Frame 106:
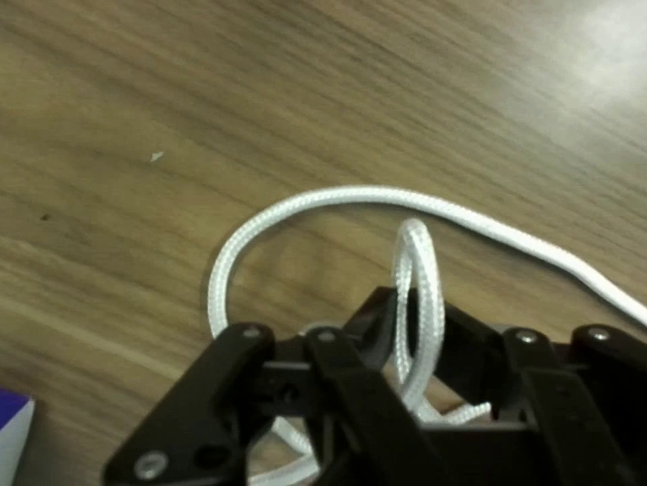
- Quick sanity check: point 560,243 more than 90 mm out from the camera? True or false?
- True
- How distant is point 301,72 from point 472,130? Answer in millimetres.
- 65 mm
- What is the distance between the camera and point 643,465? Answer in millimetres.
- 103 mm
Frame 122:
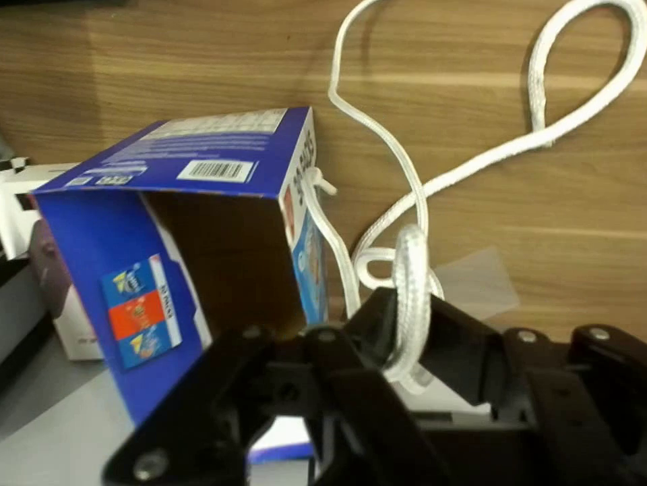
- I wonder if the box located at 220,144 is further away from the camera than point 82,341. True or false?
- False
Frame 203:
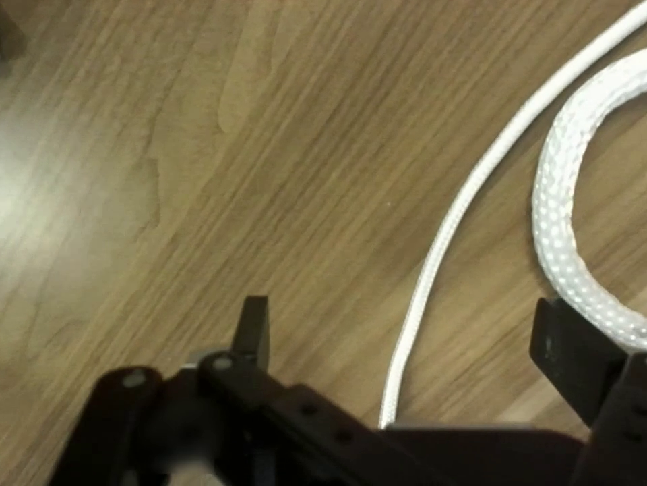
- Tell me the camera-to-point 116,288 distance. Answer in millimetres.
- 209 mm
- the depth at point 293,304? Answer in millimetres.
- 208 mm
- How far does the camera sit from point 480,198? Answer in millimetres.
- 192 mm
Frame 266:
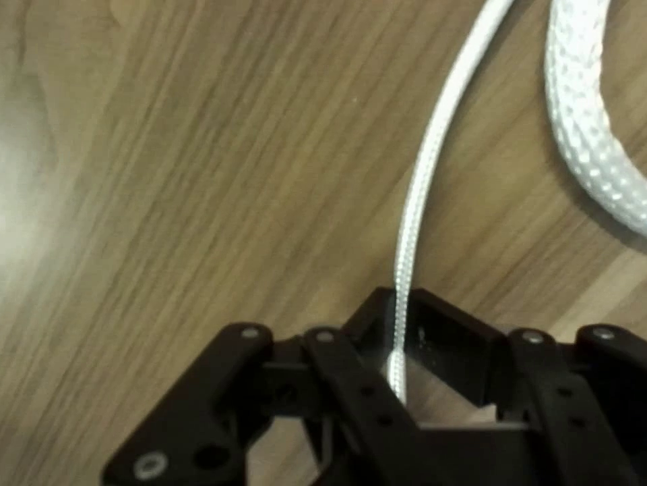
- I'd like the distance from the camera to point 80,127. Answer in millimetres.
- 146 mm
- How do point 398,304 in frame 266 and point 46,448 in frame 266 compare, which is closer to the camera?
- Point 398,304 in frame 266
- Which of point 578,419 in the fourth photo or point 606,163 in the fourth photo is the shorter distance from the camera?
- Point 578,419 in the fourth photo
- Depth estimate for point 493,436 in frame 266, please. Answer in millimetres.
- 94 mm
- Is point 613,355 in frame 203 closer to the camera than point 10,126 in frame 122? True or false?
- True
